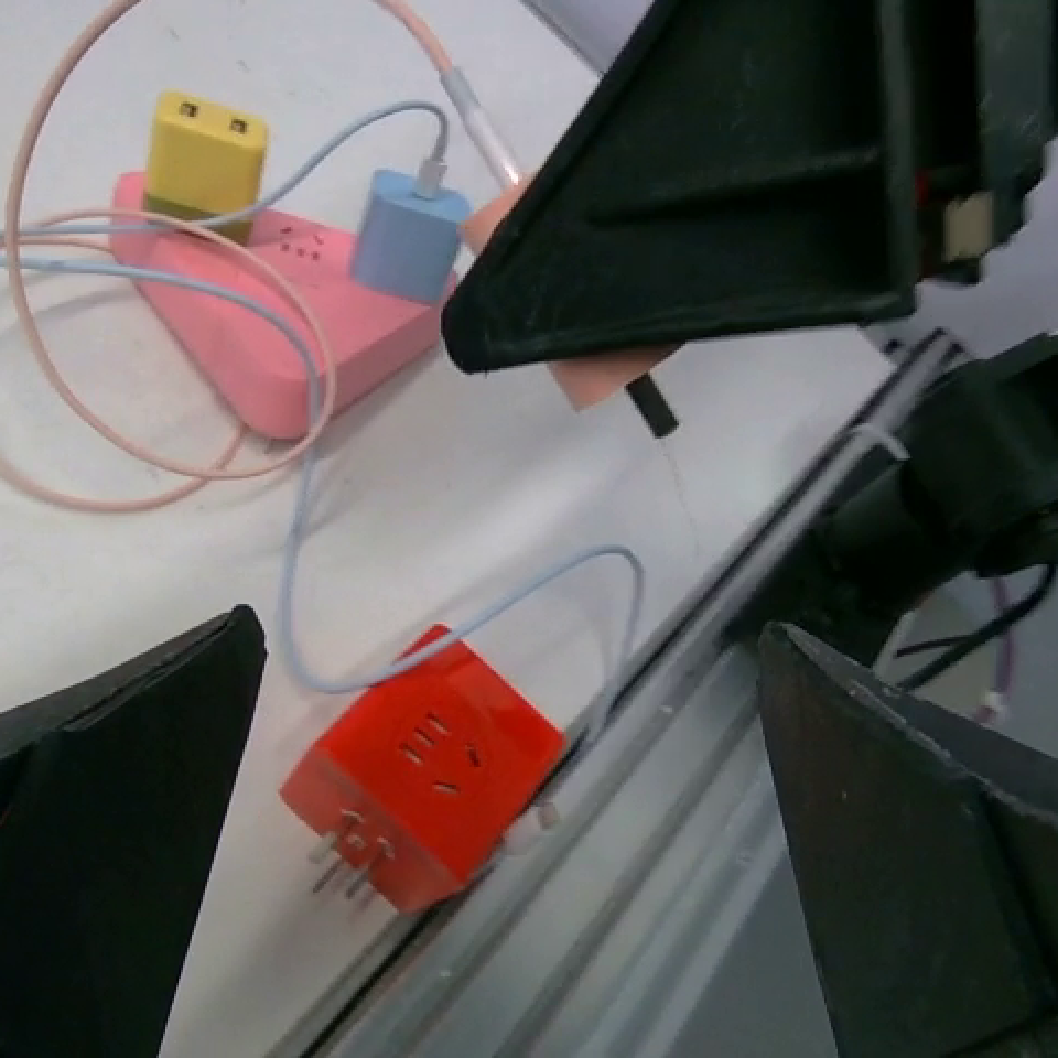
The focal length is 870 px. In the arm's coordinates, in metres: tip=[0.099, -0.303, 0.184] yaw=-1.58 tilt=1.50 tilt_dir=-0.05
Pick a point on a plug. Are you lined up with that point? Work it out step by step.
Plug: at (415, 787)
Where the gripper would land if it went straight down: (285, 865)
Gap right in the picture ≈ 0.022 m
Gap up in the picture ≈ 0.011 m
Picture right, in the arm's axes = (cos(yaw), sin(yaw)) = (cos(-1.58), sin(-1.58)) = (-0.009, -1.000)
Picture up, in the arm's axes = (-sin(yaw), cos(yaw)) = (1.000, -0.009)
Move = gap right * picture right + gap up * picture up = 0.022 * (-0.009, -1.000) + 0.011 * (1.000, -0.009) = (0.011, -0.022) m
New position = tip + move = (0.099, -0.303) + (0.011, -0.022) = (0.110, -0.325) m
Length of the move = sqrt(0.011^2 + (-0.022)^2) = 0.025 m
Lined up (within 0.02 m)? 0.025 >= 0.02, so no
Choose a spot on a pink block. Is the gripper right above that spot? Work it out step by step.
Pink block: at (380, 331)
Where the gripper would land if it went straight down: (285, 865)
Gap right in the picture ≈ -0.008 m (measured parallel to the ground, though from here the point appears right of the landing spot)
Gap up in the picture ≈ 0.200 m
Picture right, in the arm's axes = (cos(yaw), sin(yaw)) = (cos(-1.58), sin(-1.58)) = (-0.009, -1.000)
Picture up, in the arm's axes = (-sin(yaw), cos(yaw)) = (1.000, -0.009)
Move = gap right * picture right + gap up * picture up = -0.008 * (-0.009, -1.000) + 0.200 * (1.000, -0.009) = (0.200, 0.006) m
New position = tip + move = (0.099, -0.303) + (0.200, 0.006) = (0.299, -0.297) m
Length of the move = sqrt(0.200^2 + 0.006^2) = 0.200 m
Lined up (within 0.02 m)? 0.200 >= 0.02, so no
